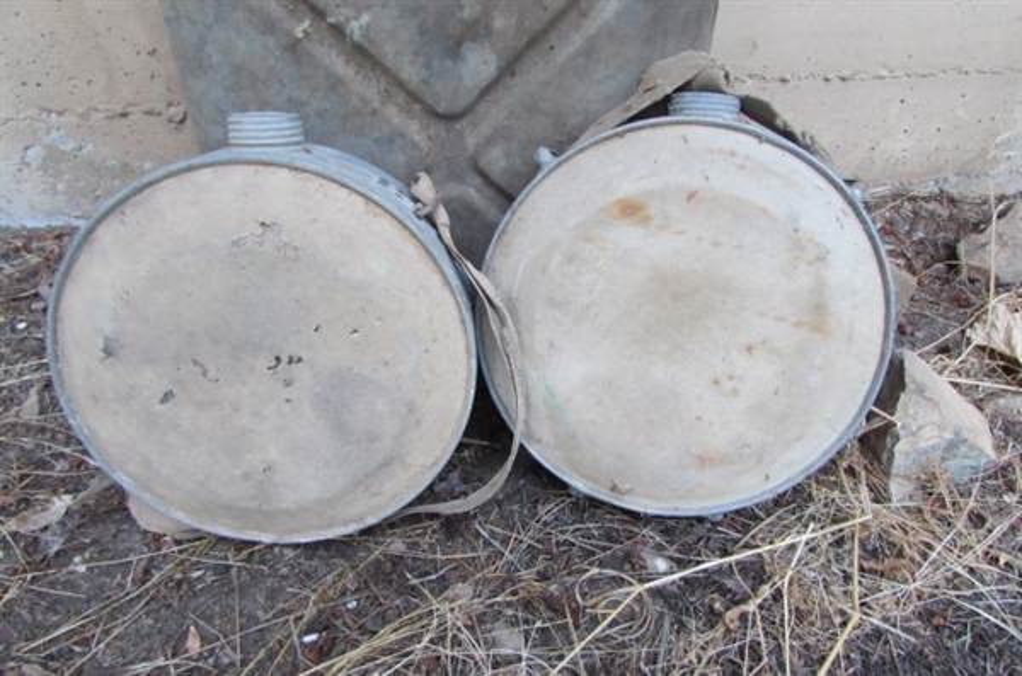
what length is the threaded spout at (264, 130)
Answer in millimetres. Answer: 45 mm end to end.
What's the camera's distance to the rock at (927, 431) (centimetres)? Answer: I'd say 74.3 cm.
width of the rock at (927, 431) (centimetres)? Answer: Approximately 8.0 cm.
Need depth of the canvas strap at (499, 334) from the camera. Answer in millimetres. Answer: Roughly 658 mm.
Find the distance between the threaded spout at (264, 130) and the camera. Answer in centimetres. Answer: It's roughly 64.0 cm from the lens.
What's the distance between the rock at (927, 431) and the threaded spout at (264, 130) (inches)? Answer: Looks like 18.7 in.
